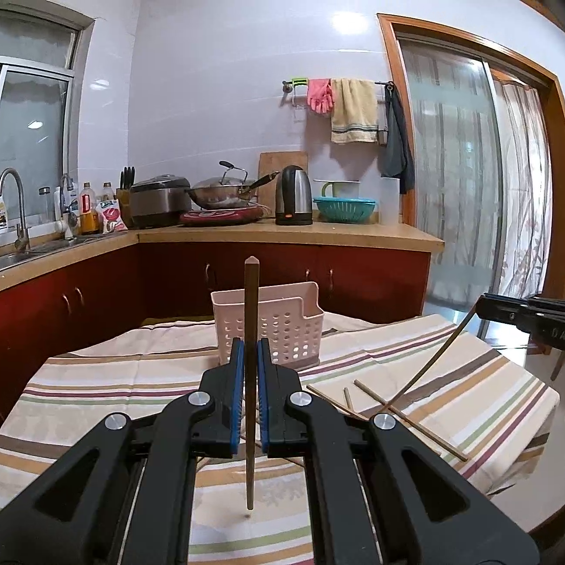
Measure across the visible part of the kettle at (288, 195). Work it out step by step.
Physical size ≈ 13.9 cm
Edges: (275, 195), (311, 195)
Apparent size = 311 − 275 = 36 px
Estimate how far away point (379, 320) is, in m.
0.838
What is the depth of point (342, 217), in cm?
106.3
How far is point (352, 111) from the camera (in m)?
1.023
